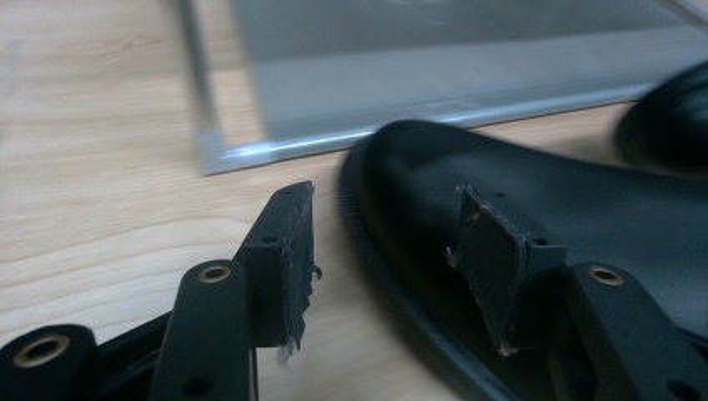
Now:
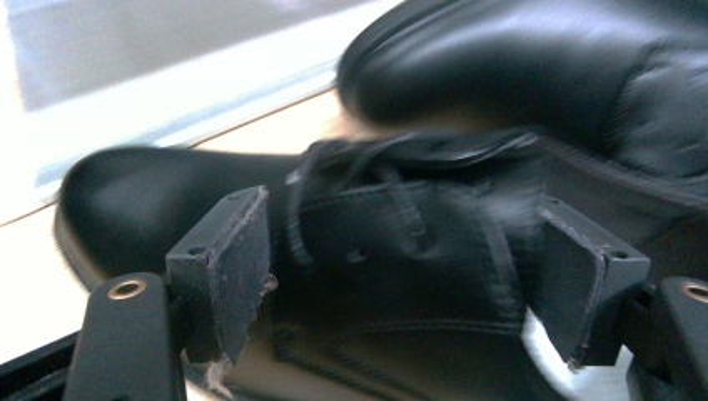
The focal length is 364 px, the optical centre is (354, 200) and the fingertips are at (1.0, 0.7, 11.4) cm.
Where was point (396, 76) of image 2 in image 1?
[697, 124]
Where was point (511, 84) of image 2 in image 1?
out of view
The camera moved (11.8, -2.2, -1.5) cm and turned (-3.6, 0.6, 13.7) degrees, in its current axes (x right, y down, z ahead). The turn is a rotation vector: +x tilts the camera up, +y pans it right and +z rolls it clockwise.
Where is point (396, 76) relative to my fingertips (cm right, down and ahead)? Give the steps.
Same point in image 1: (697, 124)
Lens distortion: small
Corrected for the turn = (697, 124) rotated by (3.6, -0.6, -13.7) degrees = (667, 21)
Shift in x = 667 - 396 = 271 px
Pixels from centre = 667 - 354 = 313 px
Depth = (focal length × move right - pixels from centre × move ahead) / shift = (364 × 11.8 - 313 × (-1.5)) / 271 = (4295.2 - (-469.5)) / 271 = 4764.7 / 271 = 17.6 cm
Right of the camera = (x - centre x) × depth / focal length = (396 - 354) × 17.6 / 364 = 2.0 cm
Down from the camera = (y - centre y) × depth / focal length = (76 - 200) × 17.6 / 364 = -6.0 cm
From the fingertips = (right, down, depth) - fingertips = (2.0, -6.0, 17.6) - (1.0, 0.7, 11.4) = (1.0, -6.7, 6.2) cm
If I closed now, would that point be between the fingertips? no
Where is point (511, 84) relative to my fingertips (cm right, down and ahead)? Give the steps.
Same point in image 1: out of view, so can't triangulate
Estimated depth ≈ 17.0 cm
Right of the camera = (x - centre x) × depth / focal length = (511 - 354) × 17.0 / 364 = 7.3 cm
Down from the camera = (y - centre y) × depth / focal length = (84 - 200) × 17.0 / 364 = -5.4 cm
From the fingertips = (right, down, depth) - fingertips = (7.3, -5.4, 17.0) - (1.0, 0.7, 11.4) = (6.3, -6.1, 5.6) cm
If I closed now, would that point be between the fingertips? no
